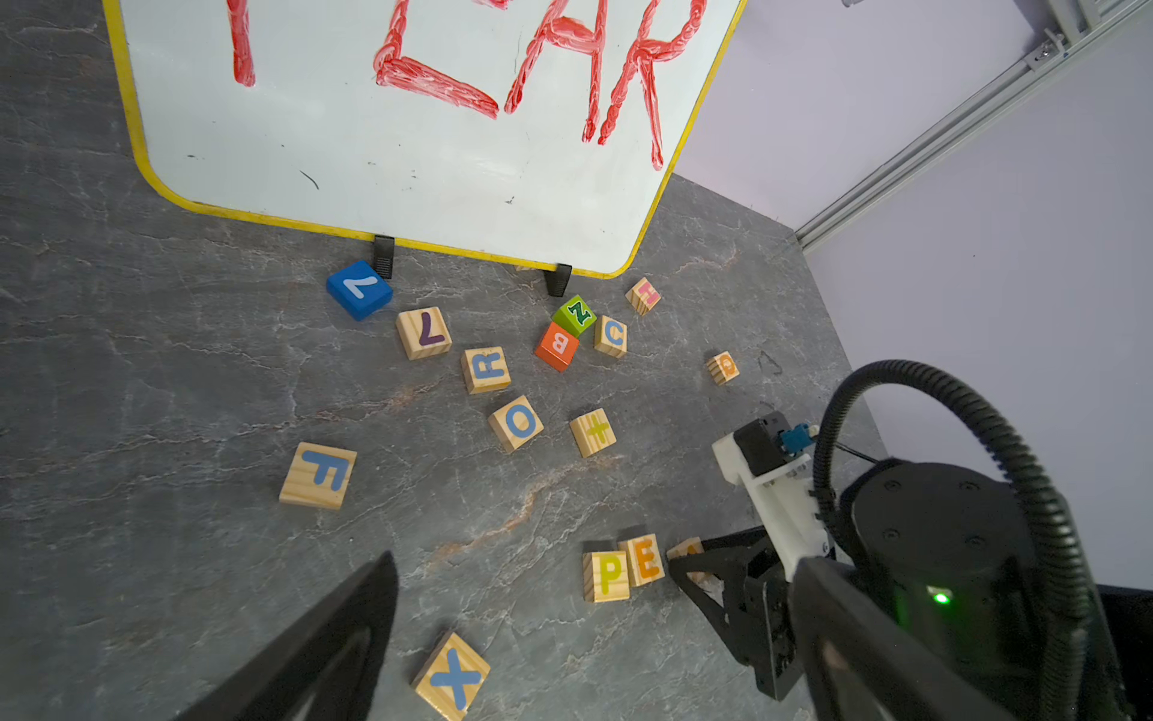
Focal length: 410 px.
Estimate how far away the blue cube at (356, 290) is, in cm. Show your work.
Actual size ≈ 3.1 cm
Opposite edges: (342, 305), (375, 273)
Size in the image = √((375 − 342)² + (305 − 273)²) = 46 px
Distance = focal length × actual size / size in the image = 410 × 3.1 / 46 = 27.6 cm
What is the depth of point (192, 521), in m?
0.21
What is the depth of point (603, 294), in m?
0.44
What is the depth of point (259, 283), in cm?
26.8
